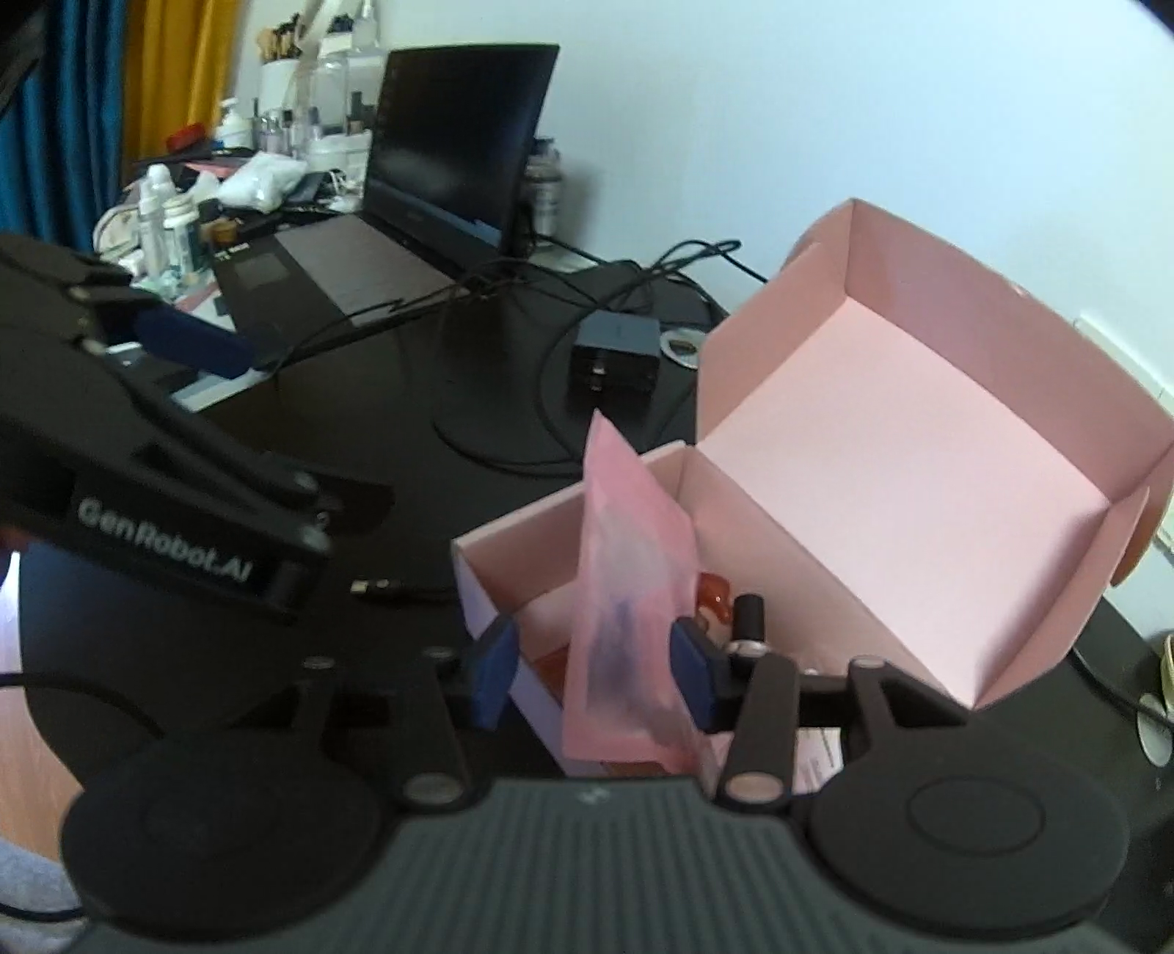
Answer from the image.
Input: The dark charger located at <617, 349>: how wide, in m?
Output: 0.056 meters
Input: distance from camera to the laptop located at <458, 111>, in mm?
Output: 427 millimeters
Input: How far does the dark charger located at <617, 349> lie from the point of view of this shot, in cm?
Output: 33.6 centimeters
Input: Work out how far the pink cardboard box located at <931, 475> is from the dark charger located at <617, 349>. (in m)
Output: 0.209 meters
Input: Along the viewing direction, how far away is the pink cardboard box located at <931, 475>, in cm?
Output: 18.9 centimeters
